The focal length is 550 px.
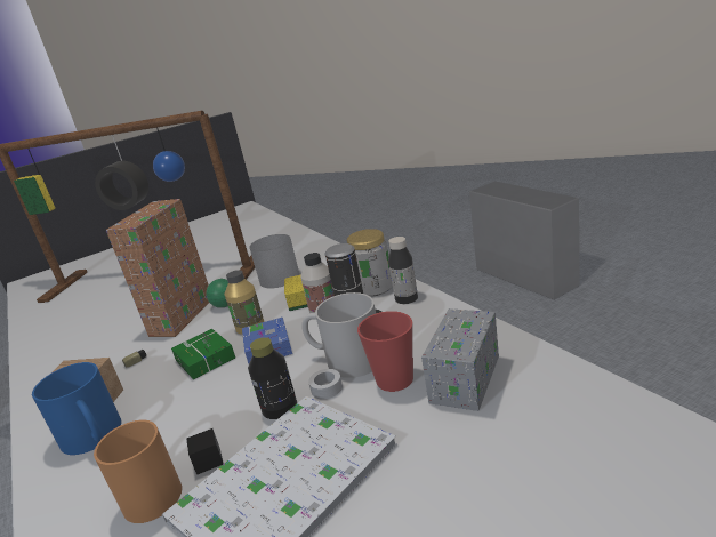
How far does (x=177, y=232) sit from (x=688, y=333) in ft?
5.534

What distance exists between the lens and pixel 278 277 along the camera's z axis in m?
1.171

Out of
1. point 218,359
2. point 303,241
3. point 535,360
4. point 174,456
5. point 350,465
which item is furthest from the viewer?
point 303,241

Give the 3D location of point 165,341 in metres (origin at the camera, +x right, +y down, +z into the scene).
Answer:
(-0.371, 0.139, 1.056)

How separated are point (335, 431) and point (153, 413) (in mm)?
316

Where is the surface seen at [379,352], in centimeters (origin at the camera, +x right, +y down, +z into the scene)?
(3.0, 11.6, 75.7)

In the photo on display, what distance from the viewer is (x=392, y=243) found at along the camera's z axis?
0.978 m

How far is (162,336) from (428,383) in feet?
1.905

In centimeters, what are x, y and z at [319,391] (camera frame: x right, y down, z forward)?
(-5.7, 17.9, 80.3)

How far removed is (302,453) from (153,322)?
1.657 feet

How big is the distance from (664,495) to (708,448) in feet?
0.299

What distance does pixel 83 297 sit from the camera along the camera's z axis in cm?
132.6

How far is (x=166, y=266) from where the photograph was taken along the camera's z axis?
104.3 centimetres

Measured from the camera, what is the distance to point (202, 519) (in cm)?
62.8

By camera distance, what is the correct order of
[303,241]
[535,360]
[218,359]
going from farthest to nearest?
[303,241] → [218,359] → [535,360]

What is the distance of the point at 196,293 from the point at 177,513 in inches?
21.97

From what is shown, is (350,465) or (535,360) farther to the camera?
(535,360)

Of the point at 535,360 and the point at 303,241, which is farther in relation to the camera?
the point at 303,241

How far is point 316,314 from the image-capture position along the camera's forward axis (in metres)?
0.837

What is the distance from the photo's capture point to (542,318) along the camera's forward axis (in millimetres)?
2092

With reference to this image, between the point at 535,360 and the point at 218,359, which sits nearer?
the point at 535,360

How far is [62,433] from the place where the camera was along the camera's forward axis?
0.778m

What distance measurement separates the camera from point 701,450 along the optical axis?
23.91 inches
